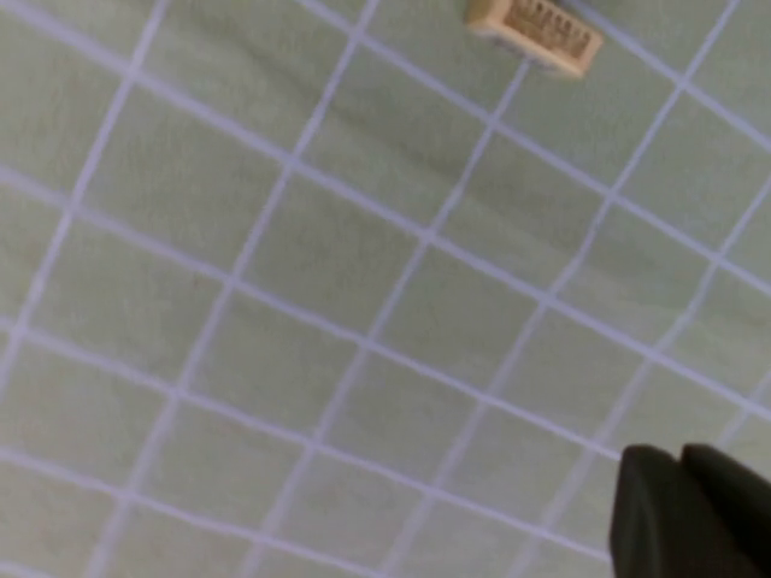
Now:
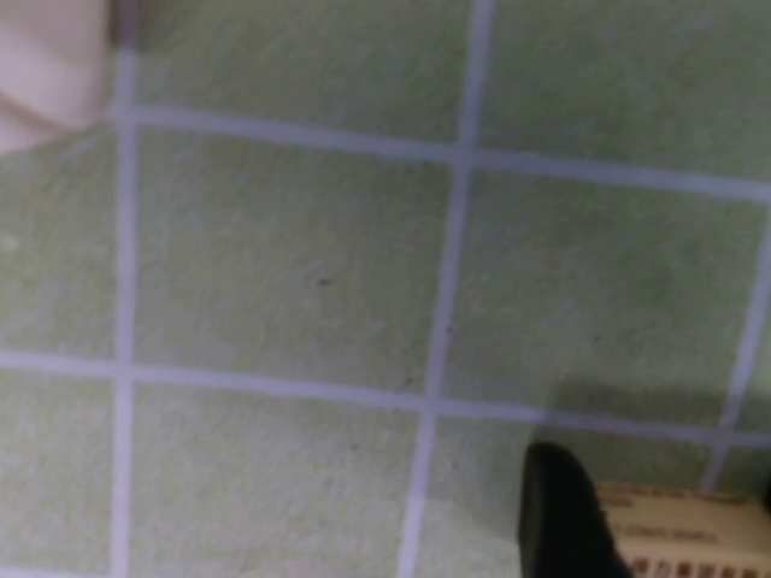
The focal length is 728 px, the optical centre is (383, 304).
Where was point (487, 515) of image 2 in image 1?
[427, 34]
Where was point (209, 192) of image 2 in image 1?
out of view
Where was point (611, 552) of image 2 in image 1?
on the gripper
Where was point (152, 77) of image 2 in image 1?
out of view
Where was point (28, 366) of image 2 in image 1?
out of view
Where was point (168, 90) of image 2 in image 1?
out of view
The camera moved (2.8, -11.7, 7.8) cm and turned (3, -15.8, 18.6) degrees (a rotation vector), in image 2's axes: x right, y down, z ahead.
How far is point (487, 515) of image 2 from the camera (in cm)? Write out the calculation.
Same point in image 1: (427, 34)
Lens distortion: small
With the camera's turn undone = (427, 34) rotated by (-3, 15.8, -18.6) degrees = (544, 34)
Parallax in y = 34 - 515 = -481 px
Pixels from centre = 34 - 304 = -270 px
Depth = (focal length · move down - pixels from centre · move ahead) / parallax = (728 · (-11.7) - (-270) · 7.8) / (-481) = (-8517.6 - (-2106)) / (-481) = -6411.6 / (-481) = 13.3 cm
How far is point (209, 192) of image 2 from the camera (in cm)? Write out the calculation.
Same point in image 1: out of view, so can't triangulate
Estimated depth ≈ 11.8 cm
